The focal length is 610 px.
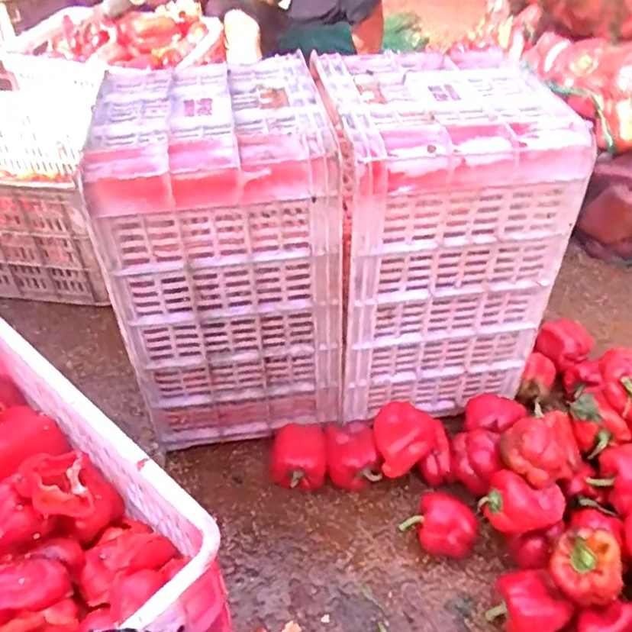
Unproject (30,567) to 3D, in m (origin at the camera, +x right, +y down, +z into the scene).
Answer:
(-0.290, 0.256, 0.617)

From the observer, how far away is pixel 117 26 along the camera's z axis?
5.241ft

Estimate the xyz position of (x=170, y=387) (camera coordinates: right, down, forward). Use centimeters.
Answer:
(-21.0, 10.3, 87.7)

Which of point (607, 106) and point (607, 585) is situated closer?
point (607, 585)

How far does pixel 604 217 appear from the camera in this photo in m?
1.301

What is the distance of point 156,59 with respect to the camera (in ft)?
4.864

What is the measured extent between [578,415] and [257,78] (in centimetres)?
66.1

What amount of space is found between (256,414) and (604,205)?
0.868 metres

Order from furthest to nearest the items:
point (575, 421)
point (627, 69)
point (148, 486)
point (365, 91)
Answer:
point (627, 69) > point (575, 421) > point (365, 91) > point (148, 486)

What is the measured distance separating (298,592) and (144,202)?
0.544 m

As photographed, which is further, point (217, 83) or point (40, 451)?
point (217, 83)

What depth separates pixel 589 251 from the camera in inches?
53.61

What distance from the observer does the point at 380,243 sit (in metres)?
0.746

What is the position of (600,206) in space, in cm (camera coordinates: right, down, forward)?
(60.6, -23.3, 129.4)

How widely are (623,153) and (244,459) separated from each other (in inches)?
38.91

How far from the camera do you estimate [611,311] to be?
1234 millimetres

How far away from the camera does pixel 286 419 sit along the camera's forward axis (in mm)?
982

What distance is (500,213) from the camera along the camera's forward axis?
0.747 m

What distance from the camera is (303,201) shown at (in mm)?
701

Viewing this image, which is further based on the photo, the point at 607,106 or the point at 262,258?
the point at 607,106

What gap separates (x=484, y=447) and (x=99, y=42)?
145.8 centimetres

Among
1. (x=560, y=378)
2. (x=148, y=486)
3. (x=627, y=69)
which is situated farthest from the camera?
(x=627, y=69)

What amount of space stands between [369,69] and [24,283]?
2.788 ft
